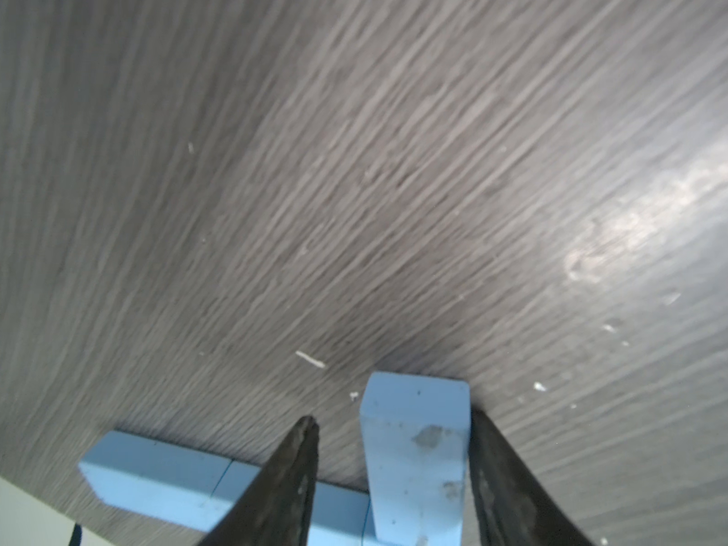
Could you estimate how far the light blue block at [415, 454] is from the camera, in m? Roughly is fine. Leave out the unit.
0.08
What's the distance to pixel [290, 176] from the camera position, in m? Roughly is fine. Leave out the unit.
0.07
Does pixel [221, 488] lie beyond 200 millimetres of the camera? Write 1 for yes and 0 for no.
0
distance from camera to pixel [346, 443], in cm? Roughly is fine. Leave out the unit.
11
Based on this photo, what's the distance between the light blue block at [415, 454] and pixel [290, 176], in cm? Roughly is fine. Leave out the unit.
7
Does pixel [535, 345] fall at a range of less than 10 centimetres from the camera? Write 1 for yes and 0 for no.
1
